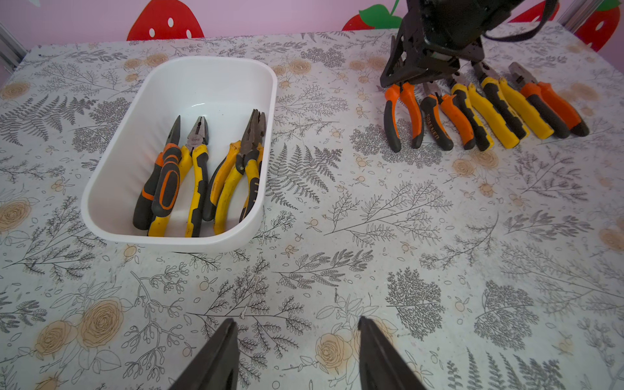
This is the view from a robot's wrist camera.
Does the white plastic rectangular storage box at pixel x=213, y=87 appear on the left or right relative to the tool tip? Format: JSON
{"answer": "left"}

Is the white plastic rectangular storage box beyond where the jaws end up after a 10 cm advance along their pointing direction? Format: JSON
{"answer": true}

